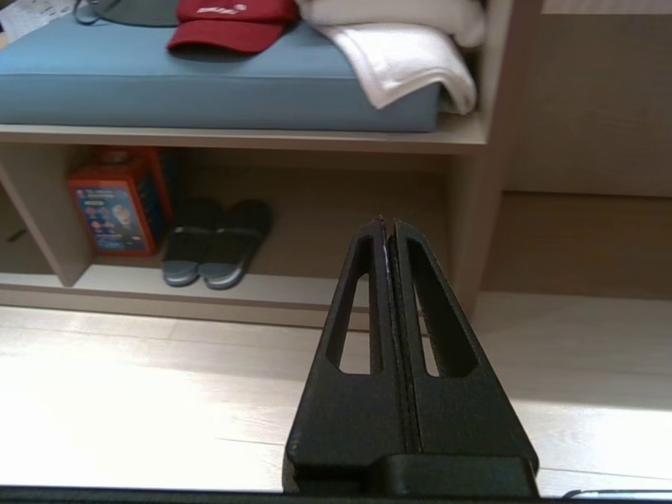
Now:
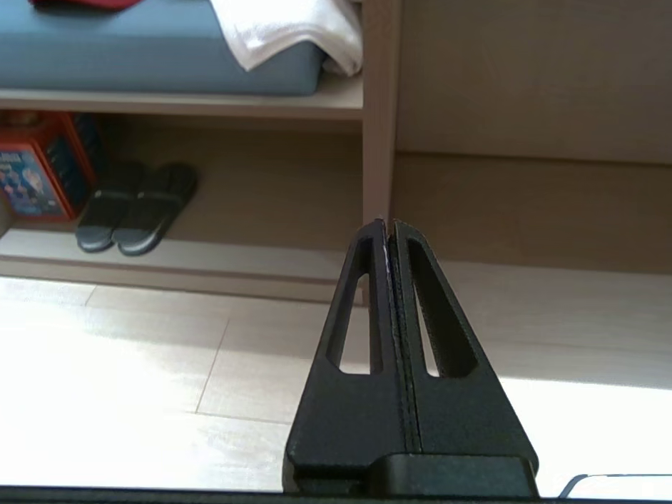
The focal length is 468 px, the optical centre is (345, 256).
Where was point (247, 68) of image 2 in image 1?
[378, 106]
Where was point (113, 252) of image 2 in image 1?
[199, 286]
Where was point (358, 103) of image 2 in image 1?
[480, 139]
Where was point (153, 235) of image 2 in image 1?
[238, 269]
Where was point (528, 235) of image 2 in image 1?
[597, 267]
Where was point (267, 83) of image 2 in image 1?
[392, 121]
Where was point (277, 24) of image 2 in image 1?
[412, 67]
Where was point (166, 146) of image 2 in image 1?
[235, 185]
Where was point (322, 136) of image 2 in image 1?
[386, 175]
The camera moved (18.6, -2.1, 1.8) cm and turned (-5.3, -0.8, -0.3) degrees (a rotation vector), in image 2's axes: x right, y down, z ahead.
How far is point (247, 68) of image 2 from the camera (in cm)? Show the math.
Same point in image 1: (378, 106)
Lens distortion: small
With the camera's turn undone = (378, 106) rotated by (5.3, 0.8, 0.3) degrees = (387, 57)
Disparity in x = 387 - 247 = 140 px
Pixels from centre = 387 - 345 = 42 px
Depth = (focal length · move right - pixels from centre · move ahead) / disparity = (468 · 18.6 - 42 · 1.8) / 140 = (8704.8 - 75.6) / 140 = 8629.2 / 140 = 61.6 cm
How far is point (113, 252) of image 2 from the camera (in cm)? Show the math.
Same point in image 1: (199, 286)
Lens distortion: small
With the camera's turn undone = (199, 286) rotated by (5.3, 0.8, 0.3) degrees = (206, 242)
Disparity in x = 206 - 113 = 93 px
Pixels from centre = 206 - 345 = -139 px
Depth = (focal length · move right - pixels from centre · move ahead) / disparity = (468 · 18.6 - (-139) · 1.8) / 93 = (8704.8 - (-250.2)) / 93 = 8955 / 93 = 96.3 cm
